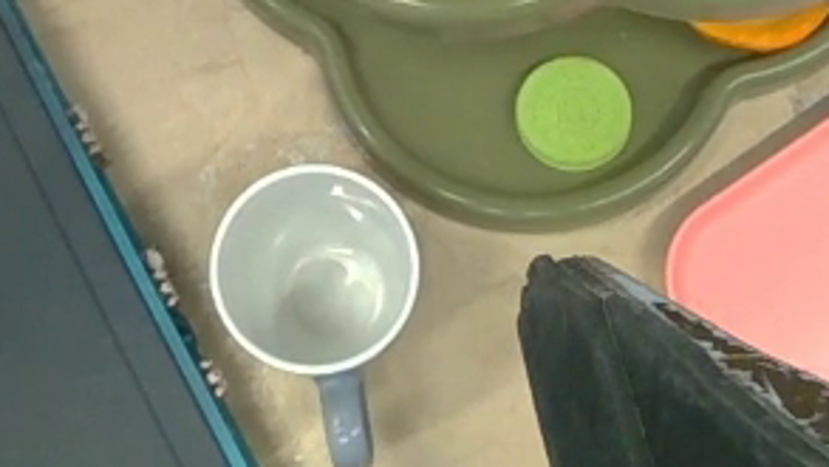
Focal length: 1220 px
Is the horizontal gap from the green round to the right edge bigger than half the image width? no
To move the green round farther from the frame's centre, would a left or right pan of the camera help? left
